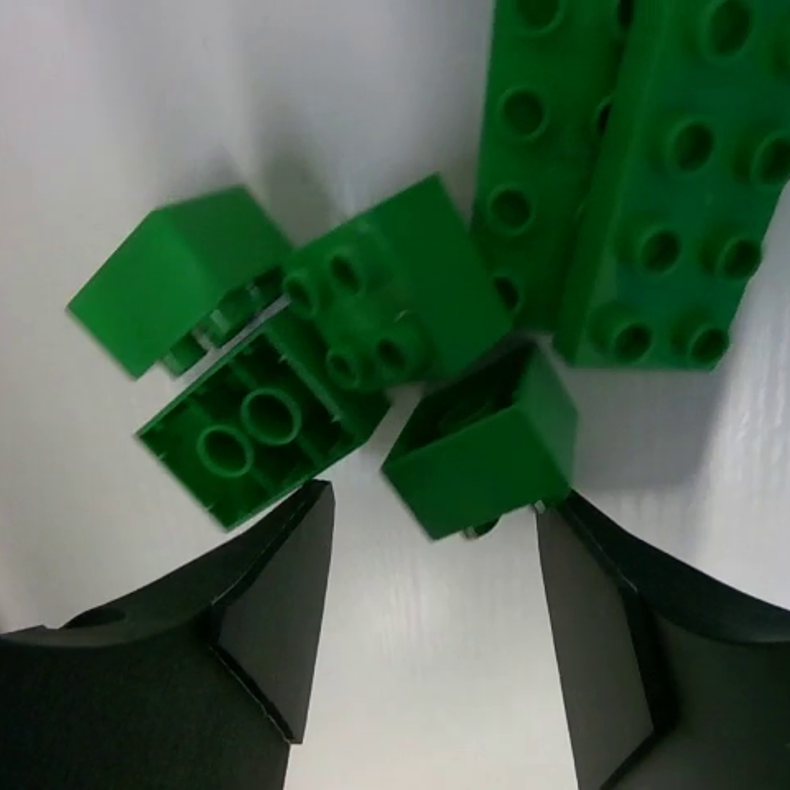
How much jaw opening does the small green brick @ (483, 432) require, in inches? 1.6 inches.
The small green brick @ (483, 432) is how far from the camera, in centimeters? 11.8 centimeters.
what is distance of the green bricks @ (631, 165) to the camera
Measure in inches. 3.9 inches.
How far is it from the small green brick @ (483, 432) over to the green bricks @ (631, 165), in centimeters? 5.1 centimeters.
